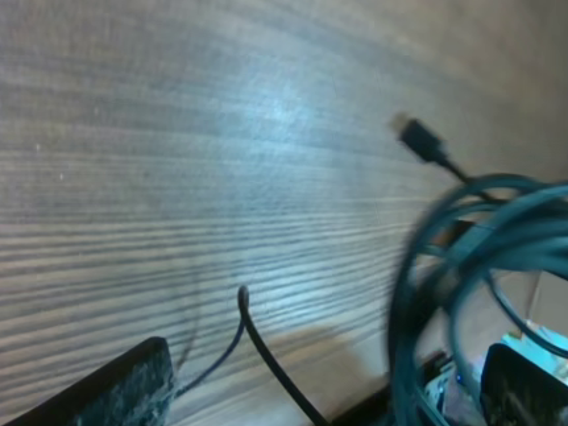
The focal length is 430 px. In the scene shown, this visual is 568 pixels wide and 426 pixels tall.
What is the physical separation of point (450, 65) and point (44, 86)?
1.035 feet

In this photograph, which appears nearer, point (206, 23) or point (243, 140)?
point (206, 23)

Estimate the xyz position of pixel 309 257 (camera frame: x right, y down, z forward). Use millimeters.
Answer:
(20, 34, 323)

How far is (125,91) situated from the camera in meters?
0.203

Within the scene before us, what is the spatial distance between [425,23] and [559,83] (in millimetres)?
364

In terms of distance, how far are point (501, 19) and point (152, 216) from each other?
1.263ft

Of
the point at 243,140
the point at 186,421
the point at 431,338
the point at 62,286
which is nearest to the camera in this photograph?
the point at 62,286

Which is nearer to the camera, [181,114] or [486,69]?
[181,114]

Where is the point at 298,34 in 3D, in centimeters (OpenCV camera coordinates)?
(0.9, -10.6, 25.3)

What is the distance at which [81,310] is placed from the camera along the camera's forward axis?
22.2 centimetres

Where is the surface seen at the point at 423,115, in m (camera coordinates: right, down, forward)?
(0.123, -0.086, 0.363)

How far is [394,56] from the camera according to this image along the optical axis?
1.031 feet

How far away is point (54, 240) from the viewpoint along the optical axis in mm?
205

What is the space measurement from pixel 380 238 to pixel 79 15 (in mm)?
278

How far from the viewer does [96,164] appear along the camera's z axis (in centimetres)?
20.5

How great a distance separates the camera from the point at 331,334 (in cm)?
37.5

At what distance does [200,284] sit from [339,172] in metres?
0.127

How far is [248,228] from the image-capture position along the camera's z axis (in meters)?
0.275

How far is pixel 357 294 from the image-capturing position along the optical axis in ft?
1.256

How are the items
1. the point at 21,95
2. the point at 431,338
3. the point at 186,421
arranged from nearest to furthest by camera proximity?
the point at 21,95
the point at 186,421
the point at 431,338

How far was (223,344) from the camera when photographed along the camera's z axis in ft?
0.963

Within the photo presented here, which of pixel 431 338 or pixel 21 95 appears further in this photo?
pixel 431 338
